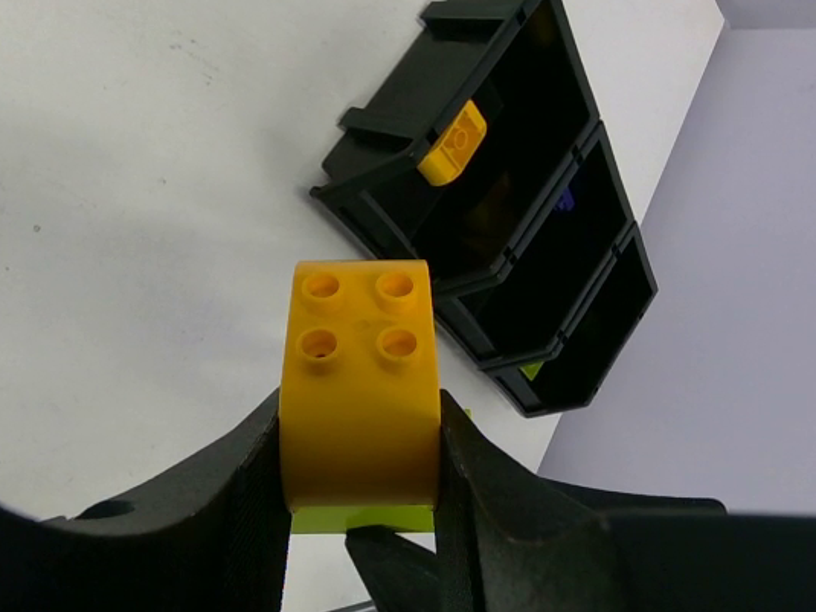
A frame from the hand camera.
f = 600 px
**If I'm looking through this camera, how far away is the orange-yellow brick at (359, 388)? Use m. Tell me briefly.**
Looking through the camera, the orange-yellow brick at (359, 388) is about 0.12 meters away.

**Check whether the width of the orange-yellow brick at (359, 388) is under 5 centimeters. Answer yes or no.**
yes

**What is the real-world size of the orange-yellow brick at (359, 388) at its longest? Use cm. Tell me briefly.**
At its longest, the orange-yellow brick at (359, 388) measures roughly 5 centimeters.

